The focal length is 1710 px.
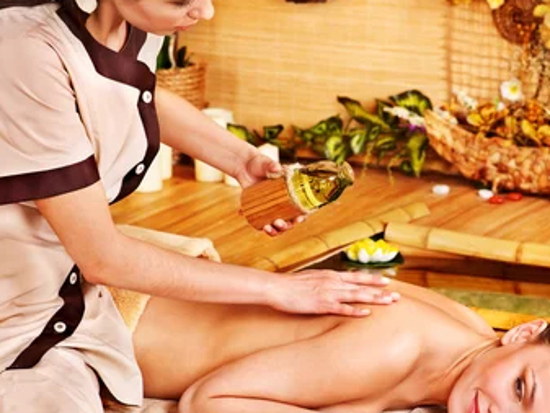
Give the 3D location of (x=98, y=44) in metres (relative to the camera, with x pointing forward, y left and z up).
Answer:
(3.23, 0.33, 0.30)

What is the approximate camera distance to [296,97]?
6484 millimetres

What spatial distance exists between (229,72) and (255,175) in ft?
9.56

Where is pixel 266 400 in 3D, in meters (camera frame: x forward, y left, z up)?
(3.49, 0.02, -0.40)

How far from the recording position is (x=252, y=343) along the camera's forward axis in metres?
3.59

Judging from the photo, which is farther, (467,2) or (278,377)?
(467,2)

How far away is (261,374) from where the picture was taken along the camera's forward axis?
137 inches

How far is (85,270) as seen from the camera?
319 cm

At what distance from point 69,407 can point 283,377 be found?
46 centimetres

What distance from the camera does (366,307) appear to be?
3.50 metres

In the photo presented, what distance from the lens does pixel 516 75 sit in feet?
19.9

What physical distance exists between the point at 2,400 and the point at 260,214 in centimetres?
74

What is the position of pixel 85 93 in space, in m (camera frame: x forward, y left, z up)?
(3.19, 0.35, 0.21)

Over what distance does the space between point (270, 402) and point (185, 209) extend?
7.73 feet

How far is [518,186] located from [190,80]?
1.31 metres

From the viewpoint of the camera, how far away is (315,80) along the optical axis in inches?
253

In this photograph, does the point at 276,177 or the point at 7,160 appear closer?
the point at 7,160

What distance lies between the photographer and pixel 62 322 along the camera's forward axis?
343 centimetres

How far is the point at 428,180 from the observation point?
20.3 ft

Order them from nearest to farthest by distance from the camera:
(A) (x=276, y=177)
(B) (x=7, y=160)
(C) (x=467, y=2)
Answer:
(B) (x=7, y=160)
(A) (x=276, y=177)
(C) (x=467, y=2)

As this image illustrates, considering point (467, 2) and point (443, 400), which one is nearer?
point (443, 400)

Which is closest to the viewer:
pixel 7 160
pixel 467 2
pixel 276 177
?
pixel 7 160

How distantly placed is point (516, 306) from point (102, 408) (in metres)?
1.83
